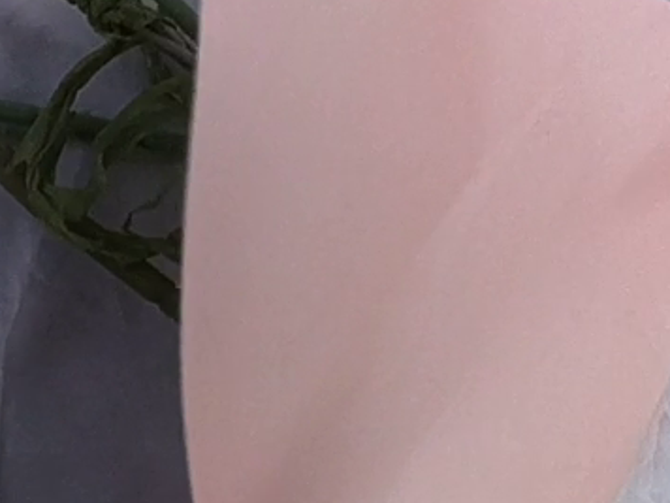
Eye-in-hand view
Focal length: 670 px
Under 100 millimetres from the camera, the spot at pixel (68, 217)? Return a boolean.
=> False
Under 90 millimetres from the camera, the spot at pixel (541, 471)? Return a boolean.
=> False
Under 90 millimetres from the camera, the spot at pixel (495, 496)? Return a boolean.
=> False
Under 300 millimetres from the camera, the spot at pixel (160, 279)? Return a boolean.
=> True
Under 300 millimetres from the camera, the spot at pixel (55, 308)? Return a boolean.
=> True
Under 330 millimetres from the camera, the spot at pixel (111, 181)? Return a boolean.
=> True
